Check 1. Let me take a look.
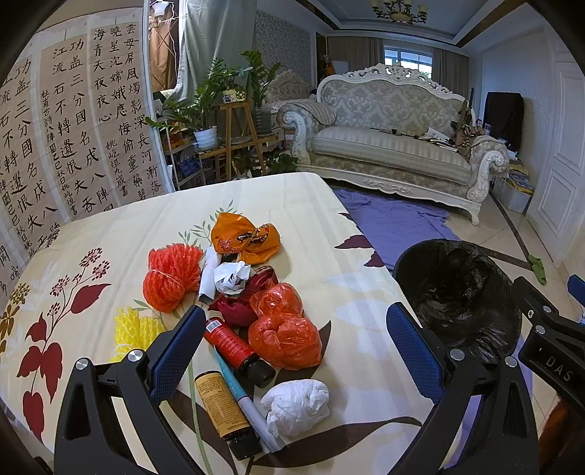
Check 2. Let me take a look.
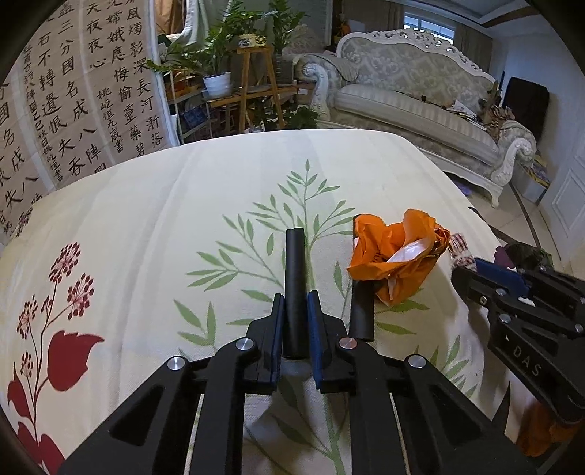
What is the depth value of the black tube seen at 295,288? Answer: Around 0.126 meters.
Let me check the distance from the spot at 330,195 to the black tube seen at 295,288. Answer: Around 0.102 meters.
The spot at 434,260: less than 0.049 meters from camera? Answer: No.
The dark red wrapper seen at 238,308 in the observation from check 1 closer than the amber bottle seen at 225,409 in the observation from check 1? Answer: No.
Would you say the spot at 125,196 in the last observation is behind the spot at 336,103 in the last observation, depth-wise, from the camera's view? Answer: No.
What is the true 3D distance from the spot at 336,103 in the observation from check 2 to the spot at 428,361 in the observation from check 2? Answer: Around 1.665 meters.
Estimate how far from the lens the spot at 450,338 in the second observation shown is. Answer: Around 0.109 meters.
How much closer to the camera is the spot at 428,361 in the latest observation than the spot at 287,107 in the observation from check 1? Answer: 1.489 meters.
